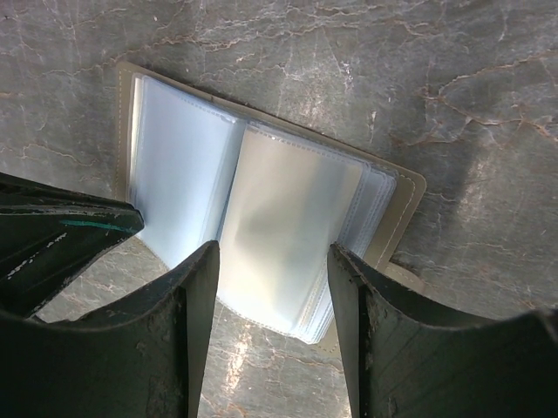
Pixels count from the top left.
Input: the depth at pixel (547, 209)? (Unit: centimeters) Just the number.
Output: 12.5
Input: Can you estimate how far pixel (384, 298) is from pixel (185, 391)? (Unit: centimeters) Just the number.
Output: 6.1
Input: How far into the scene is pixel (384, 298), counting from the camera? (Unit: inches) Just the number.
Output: 3.4
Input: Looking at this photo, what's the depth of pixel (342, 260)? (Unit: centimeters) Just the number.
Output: 12.3
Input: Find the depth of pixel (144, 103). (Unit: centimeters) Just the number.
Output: 17.0
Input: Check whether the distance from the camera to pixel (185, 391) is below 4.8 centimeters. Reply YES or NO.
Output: NO
